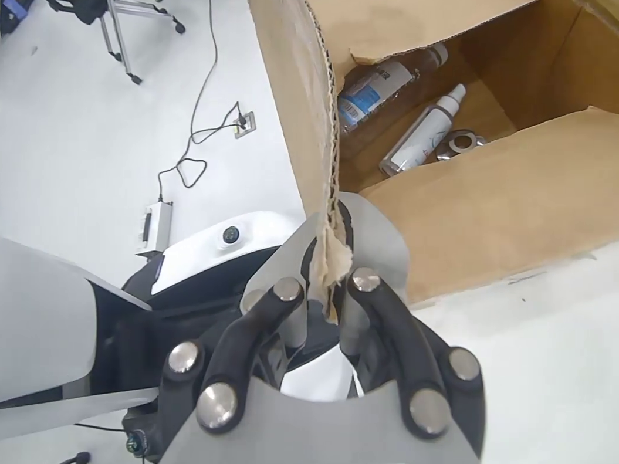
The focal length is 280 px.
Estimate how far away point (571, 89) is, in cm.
21.9
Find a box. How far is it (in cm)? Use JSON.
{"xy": [599, 149], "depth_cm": 17.2}
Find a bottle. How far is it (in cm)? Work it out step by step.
Pixel: (432, 125)
Opposite edges: (415, 121), (439, 142)
Size in the image = √((439 − 415)² + (142 − 121)²) = 32 px
Physical size ≈ 3.8 cm
Depth = focal length × physical size / size in the image = 280 × 3.8 / 32 = 33.2 cm
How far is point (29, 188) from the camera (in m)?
1.85
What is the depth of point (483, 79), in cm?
34.1
